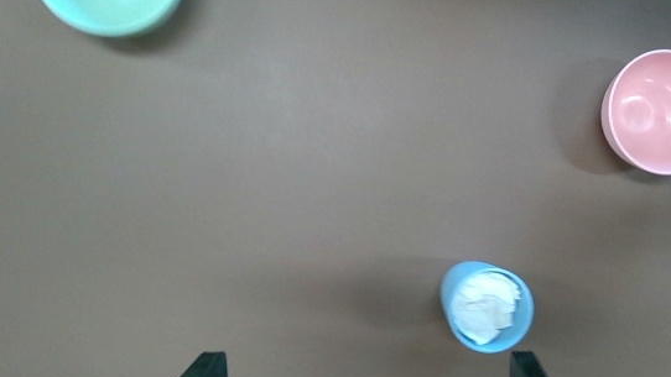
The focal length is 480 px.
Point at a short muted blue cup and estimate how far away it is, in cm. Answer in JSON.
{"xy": [463, 271], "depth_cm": 49.0}
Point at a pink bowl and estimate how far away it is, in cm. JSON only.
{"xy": [661, 114], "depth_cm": 55.5}
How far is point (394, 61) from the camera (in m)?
0.536
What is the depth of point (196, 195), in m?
0.515
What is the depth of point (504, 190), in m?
0.551
